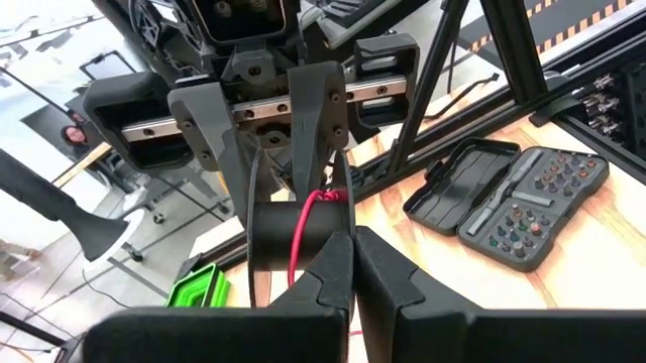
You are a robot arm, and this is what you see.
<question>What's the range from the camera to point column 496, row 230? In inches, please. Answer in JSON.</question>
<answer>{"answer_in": 14.2}</answer>
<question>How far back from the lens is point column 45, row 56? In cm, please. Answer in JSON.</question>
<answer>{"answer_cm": 374.7}</answer>
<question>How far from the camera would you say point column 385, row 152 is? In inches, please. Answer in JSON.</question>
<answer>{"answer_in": 23.4}</answer>
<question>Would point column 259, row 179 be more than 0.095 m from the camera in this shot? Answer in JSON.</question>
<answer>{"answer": true}</answer>
